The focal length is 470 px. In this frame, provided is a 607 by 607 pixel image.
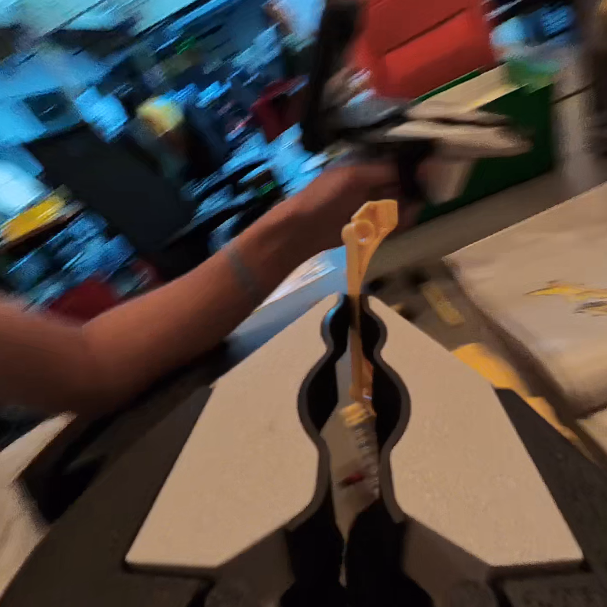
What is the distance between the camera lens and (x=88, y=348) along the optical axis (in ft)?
1.569

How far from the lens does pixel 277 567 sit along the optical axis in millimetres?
66

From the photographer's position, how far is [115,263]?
14.877 ft

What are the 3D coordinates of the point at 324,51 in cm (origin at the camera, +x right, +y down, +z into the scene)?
(1.9, -18.8, 37.6)

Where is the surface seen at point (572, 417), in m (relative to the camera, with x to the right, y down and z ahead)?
(0.156, 0.067, 0.249)

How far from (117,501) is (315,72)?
37.9 cm

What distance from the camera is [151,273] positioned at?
121.7 centimetres

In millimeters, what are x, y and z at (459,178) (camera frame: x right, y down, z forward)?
(129, -99, 380)

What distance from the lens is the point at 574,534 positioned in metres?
0.060

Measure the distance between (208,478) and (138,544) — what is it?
14 millimetres

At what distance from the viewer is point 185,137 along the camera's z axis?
4.570 metres

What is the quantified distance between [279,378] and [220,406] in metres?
0.013

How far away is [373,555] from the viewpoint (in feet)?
0.782

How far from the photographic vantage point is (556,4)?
3.133ft

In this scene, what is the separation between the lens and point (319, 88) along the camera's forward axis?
39.5 centimetres
